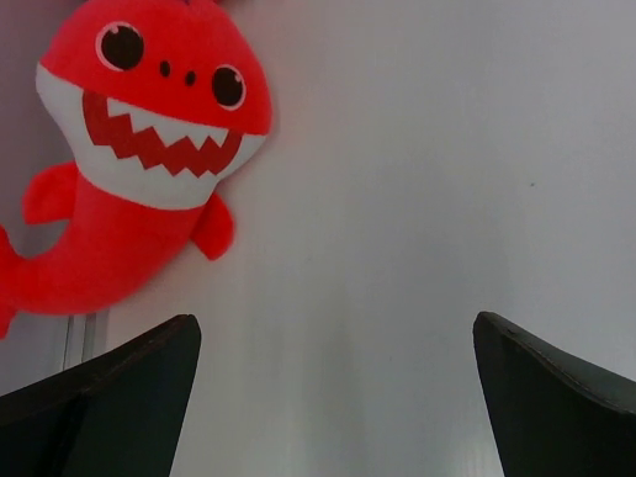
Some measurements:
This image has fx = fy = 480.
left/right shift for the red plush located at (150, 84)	9.2 centimetres to the left.
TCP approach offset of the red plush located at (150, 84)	13.8 centimetres.
